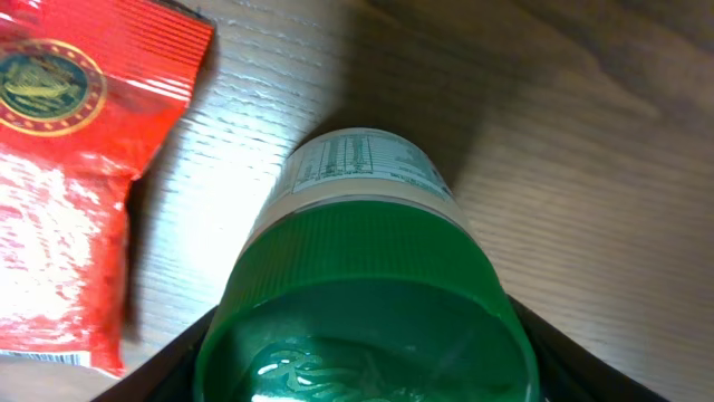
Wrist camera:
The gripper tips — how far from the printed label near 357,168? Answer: about 4.3 cm
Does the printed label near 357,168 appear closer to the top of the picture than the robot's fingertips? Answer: yes
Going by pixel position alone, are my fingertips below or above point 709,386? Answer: above
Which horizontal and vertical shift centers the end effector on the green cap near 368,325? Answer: 0.3 cm right, then 2.9 cm up
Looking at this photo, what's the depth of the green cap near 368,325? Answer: about 5.7 cm
